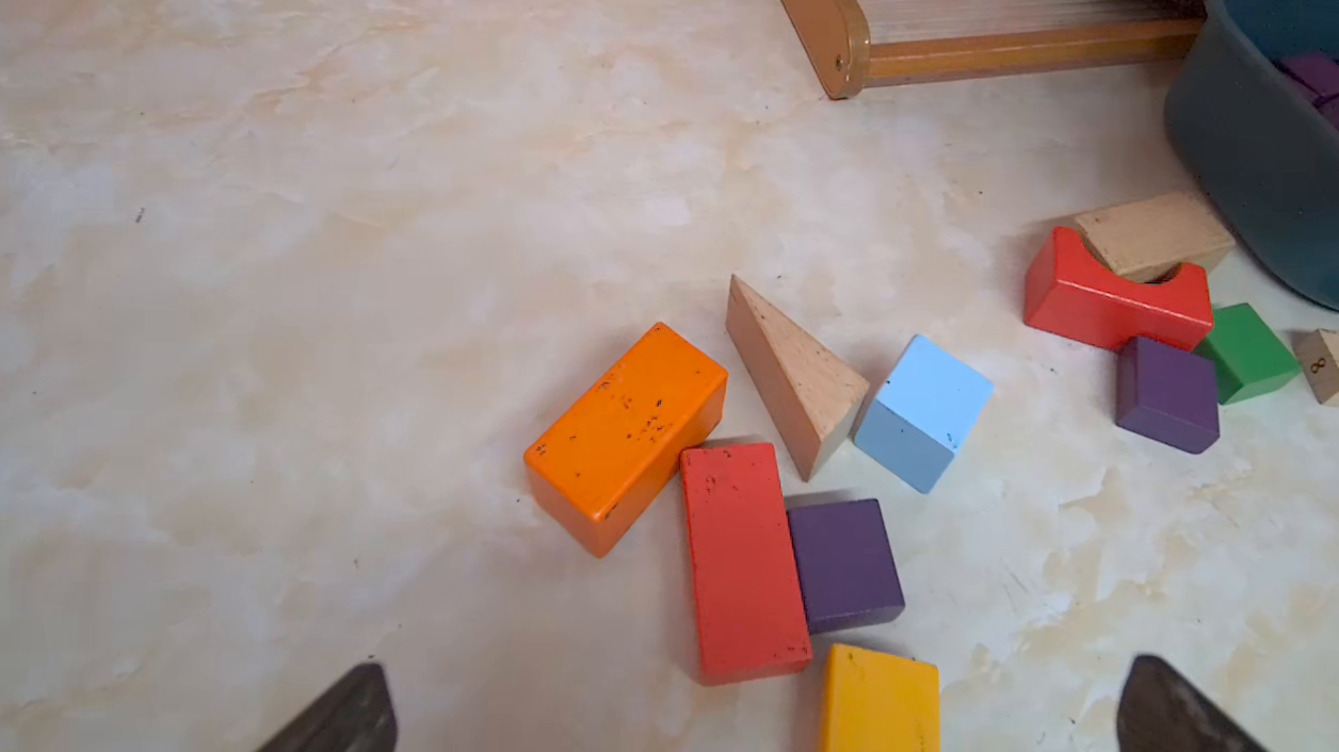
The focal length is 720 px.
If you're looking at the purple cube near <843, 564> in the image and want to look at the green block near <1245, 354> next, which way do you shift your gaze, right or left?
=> right
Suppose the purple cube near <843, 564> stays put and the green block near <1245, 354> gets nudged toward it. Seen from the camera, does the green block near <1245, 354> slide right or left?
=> left
